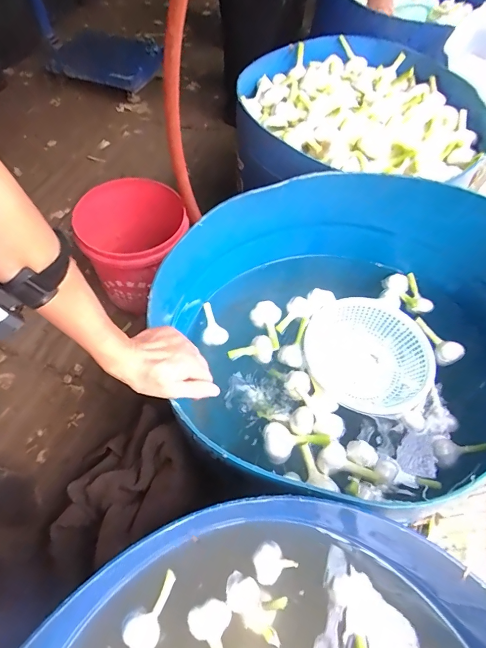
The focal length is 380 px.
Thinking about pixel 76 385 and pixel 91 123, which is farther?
pixel 91 123

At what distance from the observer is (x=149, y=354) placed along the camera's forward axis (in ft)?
1.435

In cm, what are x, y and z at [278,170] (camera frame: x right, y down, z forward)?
(7.2, -31.1, 77.6)

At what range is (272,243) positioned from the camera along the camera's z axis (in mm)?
795

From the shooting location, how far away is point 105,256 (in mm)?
793

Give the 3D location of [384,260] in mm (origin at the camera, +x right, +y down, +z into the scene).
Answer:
(307, -137, 830)

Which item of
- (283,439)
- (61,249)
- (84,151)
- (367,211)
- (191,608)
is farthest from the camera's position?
(84,151)

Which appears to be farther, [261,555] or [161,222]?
[161,222]

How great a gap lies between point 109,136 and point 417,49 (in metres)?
1.045

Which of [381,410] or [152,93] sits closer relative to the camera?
[381,410]

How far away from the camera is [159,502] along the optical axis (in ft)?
1.898

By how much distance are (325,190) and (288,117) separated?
329 millimetres

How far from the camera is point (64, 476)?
78.0 cm

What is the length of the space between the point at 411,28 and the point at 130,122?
0.989m

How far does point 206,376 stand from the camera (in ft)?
1.522

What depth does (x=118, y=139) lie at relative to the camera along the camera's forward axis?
1.411 m

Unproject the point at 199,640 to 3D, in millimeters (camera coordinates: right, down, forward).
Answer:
(-53, 382, 460)

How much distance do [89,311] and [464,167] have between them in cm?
75.4

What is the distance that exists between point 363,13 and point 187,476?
1.196 m

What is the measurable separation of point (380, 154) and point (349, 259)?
9.10 inches

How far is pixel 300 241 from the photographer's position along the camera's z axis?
807 mm

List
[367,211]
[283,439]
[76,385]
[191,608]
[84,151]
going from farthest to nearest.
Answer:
[84,151]
[76,385]
[367,211]
[283,439]
[191,608]

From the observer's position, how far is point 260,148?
0.796 meters
